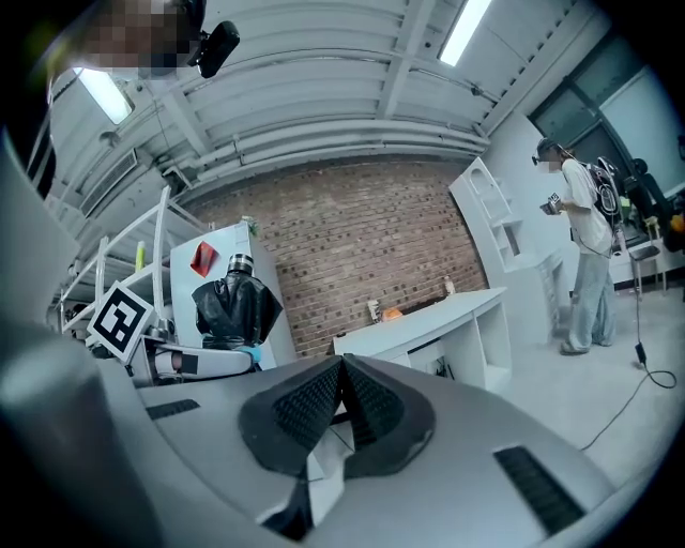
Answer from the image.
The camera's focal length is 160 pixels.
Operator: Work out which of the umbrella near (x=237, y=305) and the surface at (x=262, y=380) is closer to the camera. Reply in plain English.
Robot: From the camera's viewpoint, the closer of the umbrella near (x=237, y=305) and the surface at (x=262, y=380) is the surface at (x=262, y=380).
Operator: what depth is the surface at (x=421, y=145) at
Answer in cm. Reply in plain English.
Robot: Relative to the camera, the surface at (x=421, y=145) sits at a depth of 158.9 cm.
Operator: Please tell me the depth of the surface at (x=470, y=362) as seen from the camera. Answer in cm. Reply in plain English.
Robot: From the viewpoint of this photo, the surface at (x=470, y=362) is 86.4 cm away.
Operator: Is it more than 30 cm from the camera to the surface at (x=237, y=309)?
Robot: no
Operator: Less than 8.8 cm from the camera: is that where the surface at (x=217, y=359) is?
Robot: no
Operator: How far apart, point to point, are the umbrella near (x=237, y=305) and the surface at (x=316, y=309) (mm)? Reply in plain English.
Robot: Taking depth into account, the umbrella near (x=237, y=305) and the surface at (x=316, y=309) are 1131 mm apart.
